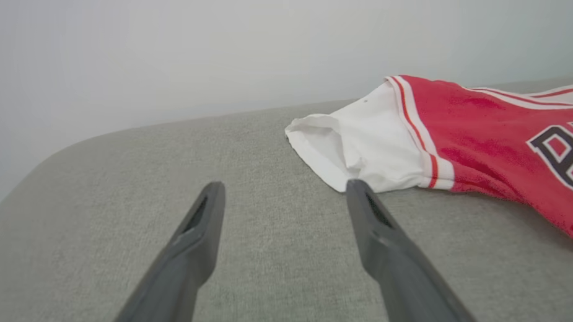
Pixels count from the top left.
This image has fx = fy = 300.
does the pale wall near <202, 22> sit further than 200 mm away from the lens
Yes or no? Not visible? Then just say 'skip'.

yes

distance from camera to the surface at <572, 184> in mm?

187

